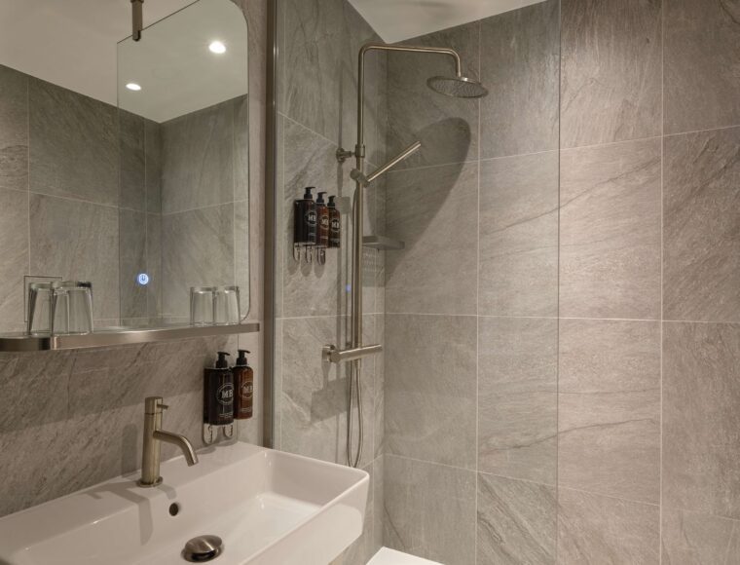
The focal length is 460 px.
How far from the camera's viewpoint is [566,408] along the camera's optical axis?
1816 millimetres

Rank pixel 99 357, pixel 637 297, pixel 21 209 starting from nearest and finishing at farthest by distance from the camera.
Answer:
pixel 21 209 < pixel 99 357 < pixel 637 297

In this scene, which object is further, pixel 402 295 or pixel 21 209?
pixel 402 295

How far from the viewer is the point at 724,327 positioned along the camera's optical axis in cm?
161

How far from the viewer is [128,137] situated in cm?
103

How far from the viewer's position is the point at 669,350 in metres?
1.68

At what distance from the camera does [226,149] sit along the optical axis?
1.28 metres

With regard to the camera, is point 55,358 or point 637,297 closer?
point 55,358

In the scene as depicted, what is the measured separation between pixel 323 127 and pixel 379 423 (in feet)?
3.21

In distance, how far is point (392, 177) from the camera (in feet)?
4.75

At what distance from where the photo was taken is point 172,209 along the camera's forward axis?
115cm

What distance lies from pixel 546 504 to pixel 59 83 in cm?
167

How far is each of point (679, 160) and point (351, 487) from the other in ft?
5.31

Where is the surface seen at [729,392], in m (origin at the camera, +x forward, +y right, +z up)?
(1.60, 1.25, -0.38)

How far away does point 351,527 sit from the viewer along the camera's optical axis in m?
1.03

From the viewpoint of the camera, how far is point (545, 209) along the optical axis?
1.41 m

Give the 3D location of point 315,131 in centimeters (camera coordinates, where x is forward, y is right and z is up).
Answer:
(148, -17, 49)

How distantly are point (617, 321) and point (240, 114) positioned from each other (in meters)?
1.52

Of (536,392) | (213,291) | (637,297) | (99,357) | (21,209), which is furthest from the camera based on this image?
(637,297)

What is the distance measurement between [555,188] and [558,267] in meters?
0.25

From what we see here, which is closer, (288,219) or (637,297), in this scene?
(288,219)

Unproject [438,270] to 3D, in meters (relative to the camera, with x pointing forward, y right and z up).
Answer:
(1.41, 0.21, 0.04)

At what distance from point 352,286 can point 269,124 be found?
1.86 feet
